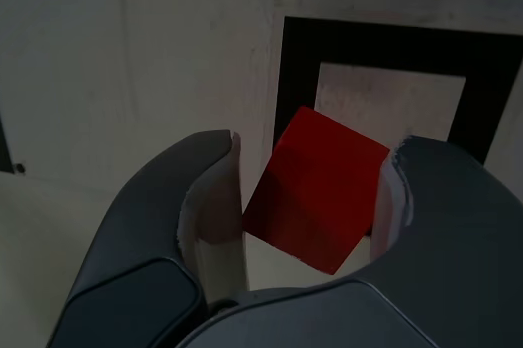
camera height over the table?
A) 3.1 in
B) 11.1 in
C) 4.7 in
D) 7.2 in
D)
